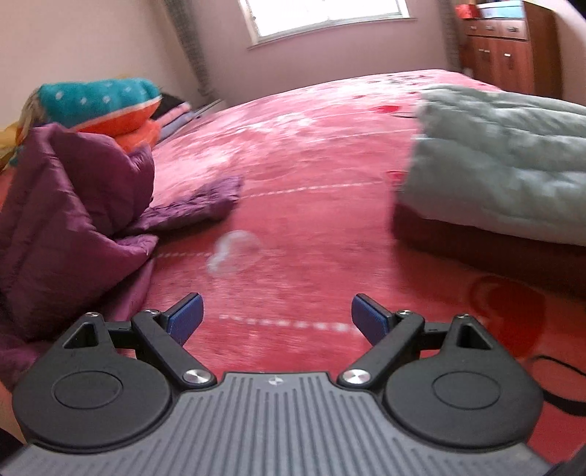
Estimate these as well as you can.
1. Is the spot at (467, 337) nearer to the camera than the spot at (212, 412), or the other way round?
the spot at (212, 412)
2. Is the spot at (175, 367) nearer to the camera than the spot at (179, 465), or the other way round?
the spot at (179, 465)
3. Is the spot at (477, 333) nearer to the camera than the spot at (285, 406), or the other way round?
the spot at (285, 406)
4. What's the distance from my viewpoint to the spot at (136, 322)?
81 mm
